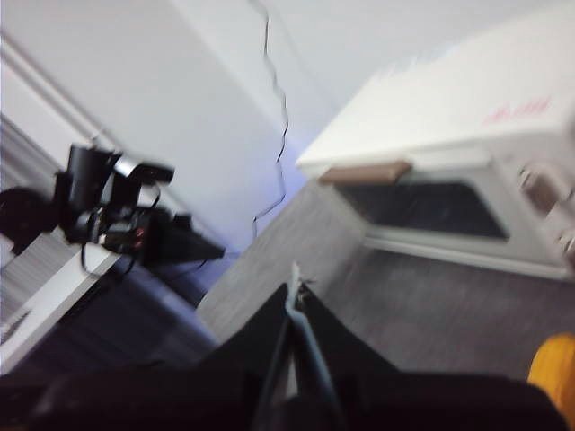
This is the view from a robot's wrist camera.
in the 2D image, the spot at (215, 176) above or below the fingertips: above
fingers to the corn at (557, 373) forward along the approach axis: 12.9 cm
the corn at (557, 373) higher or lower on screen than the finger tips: lower
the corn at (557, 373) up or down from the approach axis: down
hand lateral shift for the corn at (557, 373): 20.1 cm right
